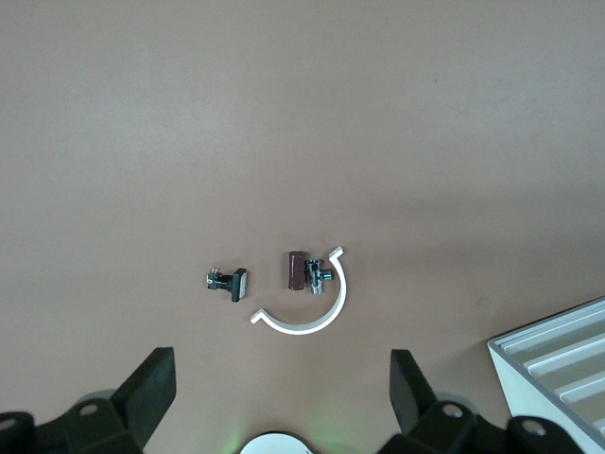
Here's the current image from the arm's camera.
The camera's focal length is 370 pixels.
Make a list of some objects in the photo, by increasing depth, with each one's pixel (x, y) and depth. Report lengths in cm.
- white plastic tray: [553, 368], 56.7 cm
- dark brown cylinder: [297, 273], 60.4 cm
- metal pipe fitting: [317, 276], 61.2 cm
- white curved plastic part: [324, 321], 63.3 cm

